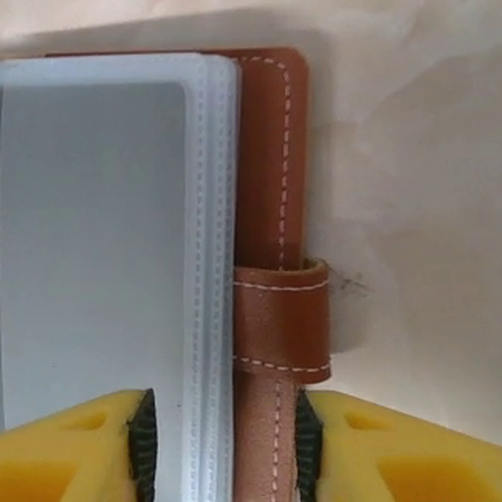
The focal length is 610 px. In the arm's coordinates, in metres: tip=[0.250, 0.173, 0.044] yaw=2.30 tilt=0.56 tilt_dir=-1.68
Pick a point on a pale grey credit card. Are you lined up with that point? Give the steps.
Pale grey credit card: pixel (92, 276)
Where the gripper would land: (273, 373)
Gap right in the picture: about -0.036 m
Gap up in the picture: about 0.016 m
Picture right, in the arm's axes = (cos(yaw), sin(yaw)) = (cos(2.30), sin(2.30)) = (-0.666, 0.746)
Picture up, in the arm's axes = (-sin(yaw), cos(yaw)) = (-0.746, -0.666)
Move = gap right * picture right + gap up * picture up = -0.036 * (-0.666, 0.746) + 0.016 * (-0.746, -0.666) = (0.012, -0.038) m
Target = tip + move = (0.250, 0.173) + (0.012, -0.038) = (0.262, 0.135) m
Length of the move = sqrt(0.012^2 + (-0.038)^2) = 0.040 m
Lined up (within 0.02 m)? 0.040 >= 0.02, so no
